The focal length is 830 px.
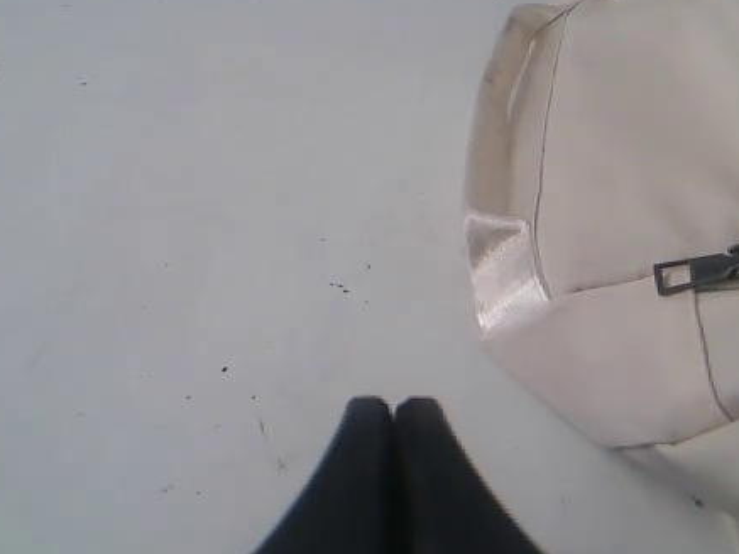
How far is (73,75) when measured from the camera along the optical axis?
458 millimetres

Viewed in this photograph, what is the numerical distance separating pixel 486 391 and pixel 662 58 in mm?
147

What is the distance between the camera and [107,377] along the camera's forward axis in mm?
311

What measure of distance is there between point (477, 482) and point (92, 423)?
0.234 metres

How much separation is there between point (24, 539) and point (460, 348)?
0.159 meters

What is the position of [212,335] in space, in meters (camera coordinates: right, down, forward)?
(-0.061, 0.022, 0.324)

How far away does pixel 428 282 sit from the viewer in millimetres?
341

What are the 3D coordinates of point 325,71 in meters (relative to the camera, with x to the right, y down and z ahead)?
(-0.024, -0.114, 0.456)

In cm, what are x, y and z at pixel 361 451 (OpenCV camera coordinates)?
(-0.1, 2.0, 9.8)

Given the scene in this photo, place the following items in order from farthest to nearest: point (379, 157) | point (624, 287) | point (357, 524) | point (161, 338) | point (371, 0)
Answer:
1. point (371, 0)
2. point (379, 157)
3. point (161, 338)
4. point (624, 287)
5. point (357, 524)

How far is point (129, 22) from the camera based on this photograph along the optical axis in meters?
0.497

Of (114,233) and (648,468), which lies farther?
(114,233)

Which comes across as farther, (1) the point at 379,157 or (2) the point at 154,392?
(1) the point at 379,157

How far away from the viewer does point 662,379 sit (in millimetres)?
239

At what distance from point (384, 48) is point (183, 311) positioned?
0.709 feet

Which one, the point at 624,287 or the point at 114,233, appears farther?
the point at 114,233

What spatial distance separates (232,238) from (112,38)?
0.639 ft

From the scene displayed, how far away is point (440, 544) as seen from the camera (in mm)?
80

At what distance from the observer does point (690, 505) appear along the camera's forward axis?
267mm

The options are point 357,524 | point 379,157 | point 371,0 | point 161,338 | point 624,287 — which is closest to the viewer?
point 357,524

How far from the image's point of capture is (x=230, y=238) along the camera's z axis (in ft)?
1.192

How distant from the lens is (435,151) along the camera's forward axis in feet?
1.323

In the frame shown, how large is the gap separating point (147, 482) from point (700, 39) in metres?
0.255
